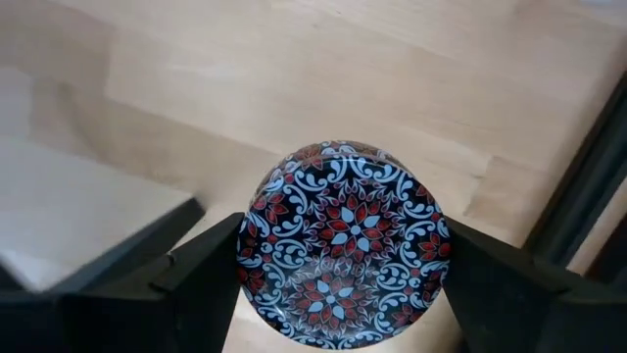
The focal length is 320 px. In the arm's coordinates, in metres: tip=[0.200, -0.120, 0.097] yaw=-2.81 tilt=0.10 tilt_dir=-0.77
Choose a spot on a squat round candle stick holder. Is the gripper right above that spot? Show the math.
Squat round candle stick holder: at (340, 243)
Spot straight below the gripper: (342, 230)
Error right in the picture ~ -0.002 m
Error up in the picture ~ 0.007 m, ignoring height (the point only appears below the landing spot because of the viewpoint)
Picture right, in the arm's axes = (cos(yaw), sin(yaw)) = (cos(-2.81), sin(-2.81)) = (-0.946, -0.326)
Picture up, in the arm's axes = (-sin(yaw), cos(yaw)) = (0.326, -0.946)
Move = error right * picture right + error up * picture up = -0.002 * (-0.946, -0.326) + 0.007 * (0.326, -0.946) = (0.004, -0.006) m
Target = tip + move = (0.200, -0.120) + (0.004, -0.006) = (0.204, -0.126) m
Length of the move = sqrt(0.004**2 + (-0.006)**2) = 0.007 m
Lined up (within 0.02 m)? 0.007 < 0.02, so yes
